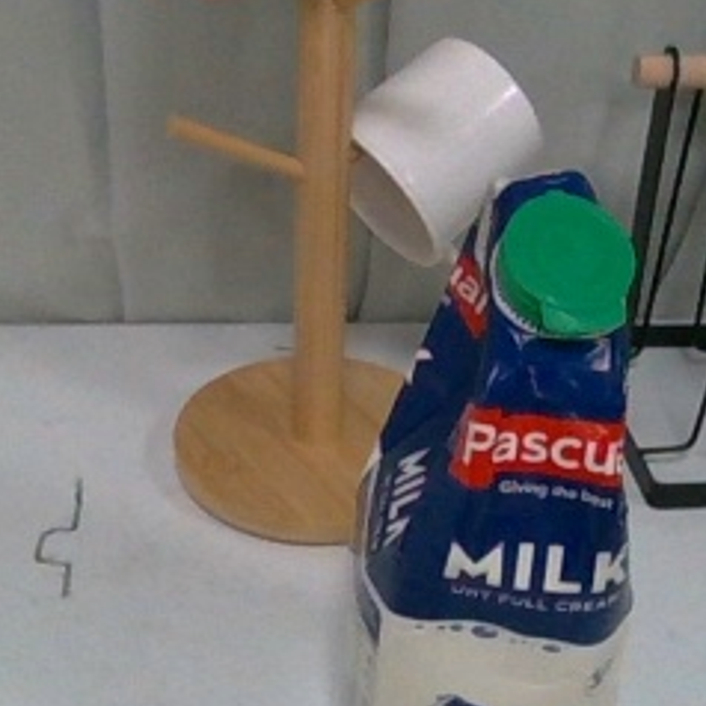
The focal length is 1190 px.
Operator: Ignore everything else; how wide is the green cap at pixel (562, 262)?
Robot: around 3.0 centimetres
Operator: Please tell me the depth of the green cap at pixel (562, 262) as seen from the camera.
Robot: around 25.8 centimetres
